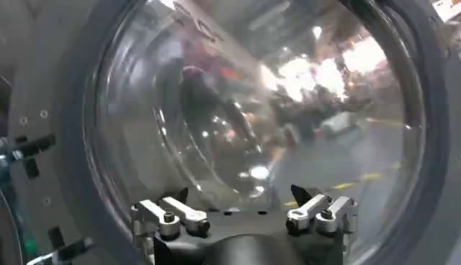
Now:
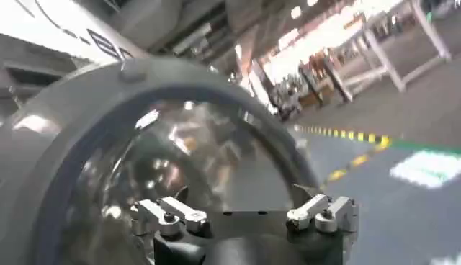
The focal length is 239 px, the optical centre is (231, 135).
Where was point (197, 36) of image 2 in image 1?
[274, 14]
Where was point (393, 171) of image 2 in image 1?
out of view
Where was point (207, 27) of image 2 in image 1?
[285, 5]
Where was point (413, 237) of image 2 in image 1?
out of view
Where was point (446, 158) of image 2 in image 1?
out of view
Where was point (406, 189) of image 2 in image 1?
out of view
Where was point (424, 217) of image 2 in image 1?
out of view
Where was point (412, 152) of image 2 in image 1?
out of view
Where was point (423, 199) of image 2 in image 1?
out of view
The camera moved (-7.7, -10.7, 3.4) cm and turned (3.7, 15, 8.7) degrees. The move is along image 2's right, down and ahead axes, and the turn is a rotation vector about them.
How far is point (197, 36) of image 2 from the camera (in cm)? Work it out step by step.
Match in image 1: (274, 14)
Lens distortion: small
Without the rotation = (274, 14) rotated by (-3.7, -15, -8.7) degrees = (194, 33)
Parallax in x = 194 - 197 = -3 px, too small to triangulate
Depth ≈ 617.0 cm
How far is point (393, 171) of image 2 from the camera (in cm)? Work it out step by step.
Match in image 1: out of view, so can't triangulate
Depth ≈ 129.3 cm
